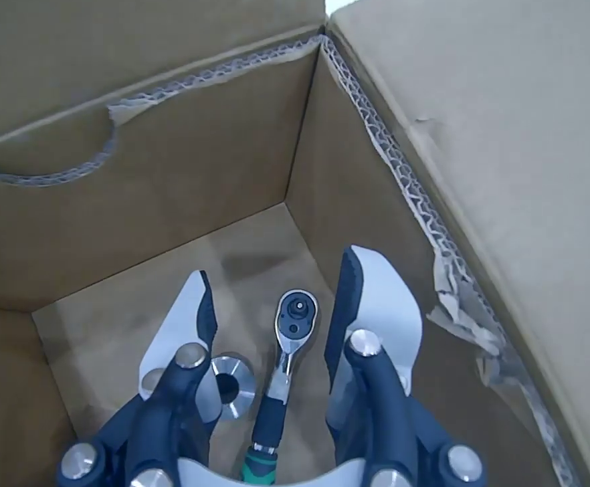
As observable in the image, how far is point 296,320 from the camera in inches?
8.90

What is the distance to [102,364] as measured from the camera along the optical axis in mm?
227

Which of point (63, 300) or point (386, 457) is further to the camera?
point (63, 300)

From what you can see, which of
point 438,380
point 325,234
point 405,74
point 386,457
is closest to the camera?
point 386,457

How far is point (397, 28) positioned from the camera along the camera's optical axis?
121 mm

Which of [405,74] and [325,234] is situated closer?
[405,74]

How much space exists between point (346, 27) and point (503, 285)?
0.111 metres

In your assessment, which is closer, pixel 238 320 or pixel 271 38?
pixel 271 38

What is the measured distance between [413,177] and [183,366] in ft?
0.322

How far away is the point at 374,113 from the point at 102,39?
9.5 centimetres

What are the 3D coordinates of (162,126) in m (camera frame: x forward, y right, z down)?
(0.134, -0.056, -0.048)

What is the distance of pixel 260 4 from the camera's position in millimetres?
108

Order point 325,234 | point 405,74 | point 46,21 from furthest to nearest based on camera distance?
point 325,234, point 405,74, point 46,21

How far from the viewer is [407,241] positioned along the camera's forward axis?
5.21 inches

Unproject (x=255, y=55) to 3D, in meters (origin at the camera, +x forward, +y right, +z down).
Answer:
(0.126, -0.016, -0.073)

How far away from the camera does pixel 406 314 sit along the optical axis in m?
0.096

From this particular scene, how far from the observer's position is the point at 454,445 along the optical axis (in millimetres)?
69

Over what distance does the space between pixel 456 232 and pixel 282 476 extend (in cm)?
21.5

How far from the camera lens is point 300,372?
0.241 m

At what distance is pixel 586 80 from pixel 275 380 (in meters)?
0.226

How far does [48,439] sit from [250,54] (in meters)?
0.253

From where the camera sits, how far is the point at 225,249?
256 millimetres

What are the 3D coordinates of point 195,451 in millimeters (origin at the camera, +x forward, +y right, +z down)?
(73, -24, 49)
